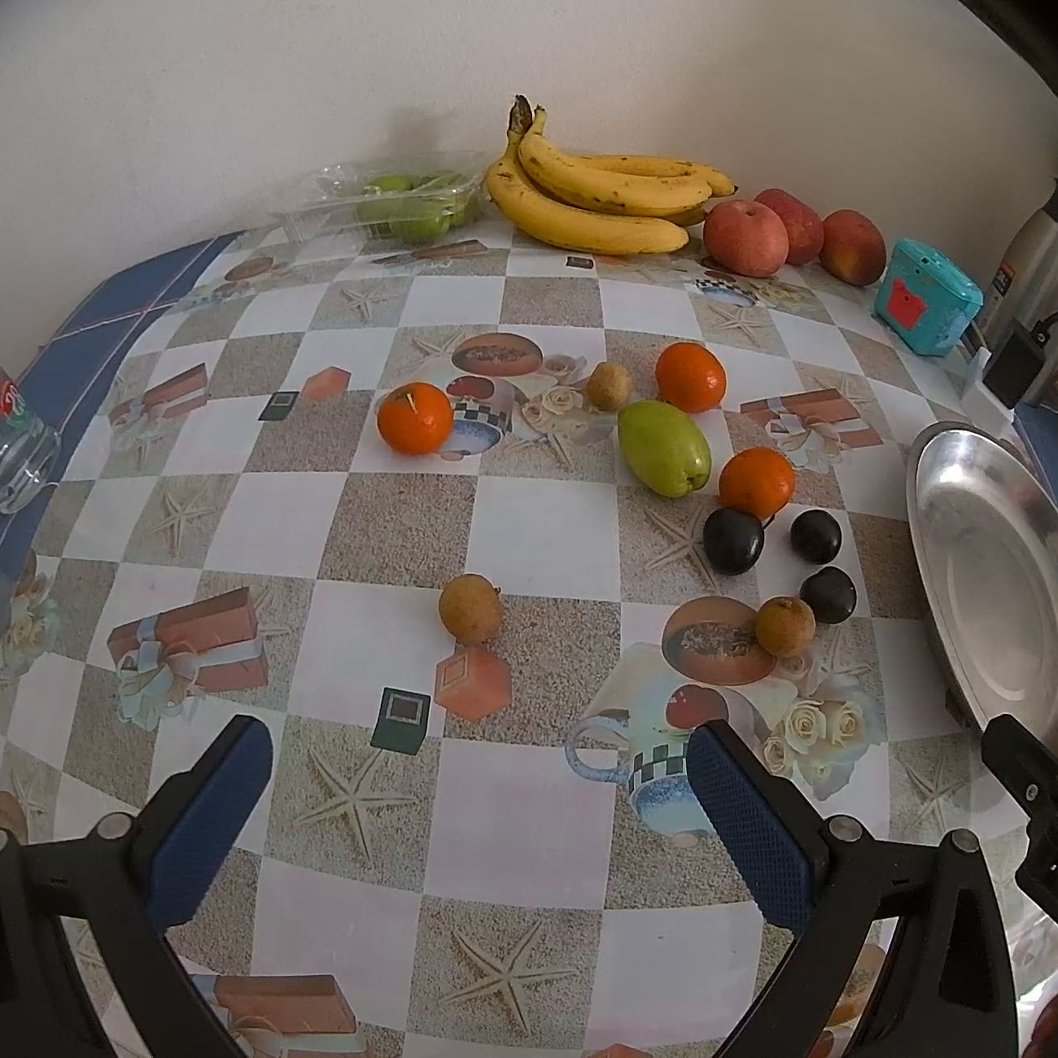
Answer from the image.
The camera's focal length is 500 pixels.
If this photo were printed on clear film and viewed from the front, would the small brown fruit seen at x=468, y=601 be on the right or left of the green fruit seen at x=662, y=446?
left

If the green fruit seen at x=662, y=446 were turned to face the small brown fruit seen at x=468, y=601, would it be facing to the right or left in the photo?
left

